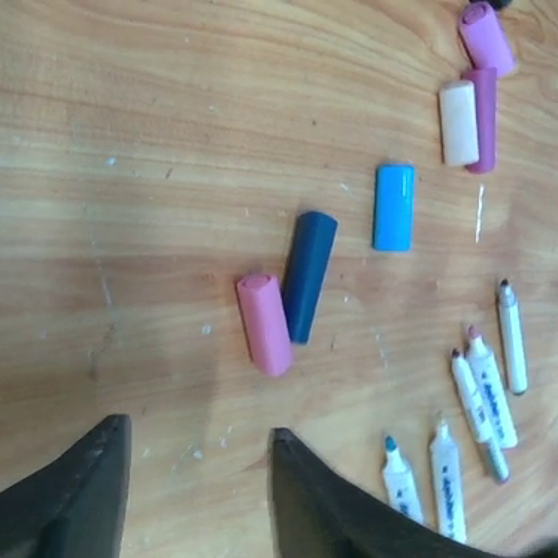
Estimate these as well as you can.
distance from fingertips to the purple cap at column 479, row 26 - 19cm
